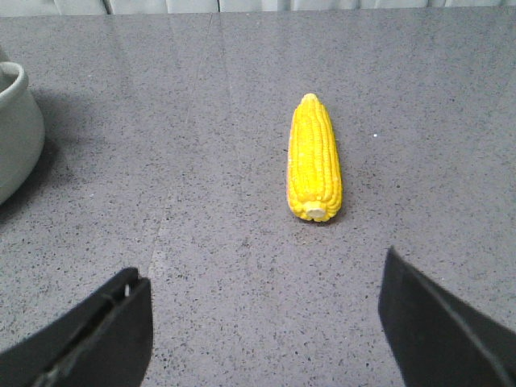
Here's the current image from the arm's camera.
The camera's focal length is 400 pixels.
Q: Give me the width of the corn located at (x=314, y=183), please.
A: approx. 4.8 centimeters
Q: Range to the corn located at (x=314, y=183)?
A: approx. 35.7 centimeters
